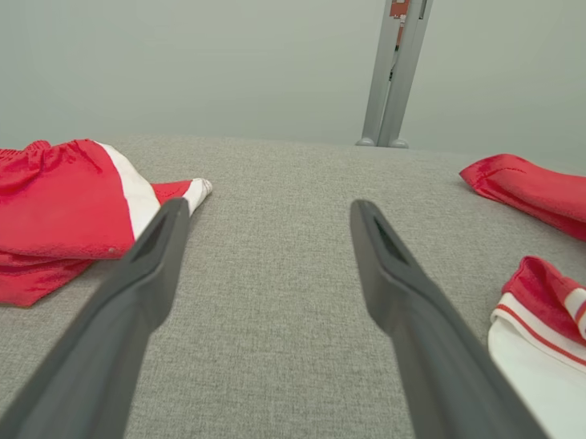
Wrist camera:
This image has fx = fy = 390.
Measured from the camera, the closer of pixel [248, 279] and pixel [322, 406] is pixel [322, 406].
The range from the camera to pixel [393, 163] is 41.6 centimetres.
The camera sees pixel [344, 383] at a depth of 21.1 centimetres.
